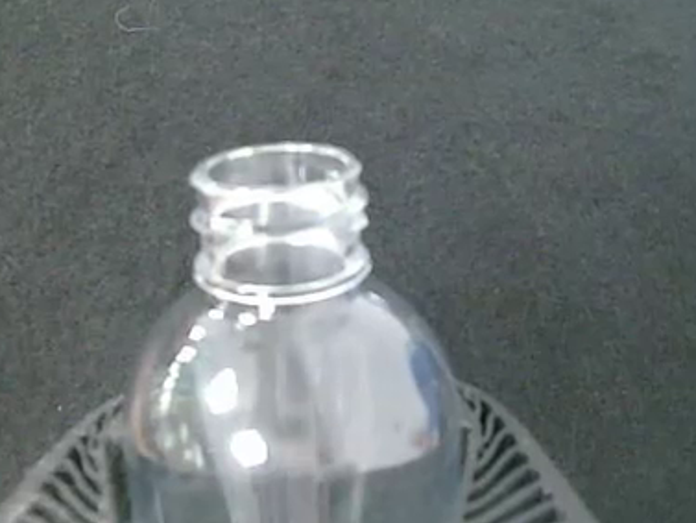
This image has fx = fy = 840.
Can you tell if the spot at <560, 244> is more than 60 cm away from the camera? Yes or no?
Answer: no
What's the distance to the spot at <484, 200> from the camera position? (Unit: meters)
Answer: 0.235 m
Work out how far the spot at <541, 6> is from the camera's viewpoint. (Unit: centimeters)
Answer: 26.3 cm
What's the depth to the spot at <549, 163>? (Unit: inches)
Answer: 9.5 in
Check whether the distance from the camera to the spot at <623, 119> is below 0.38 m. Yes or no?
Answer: yes
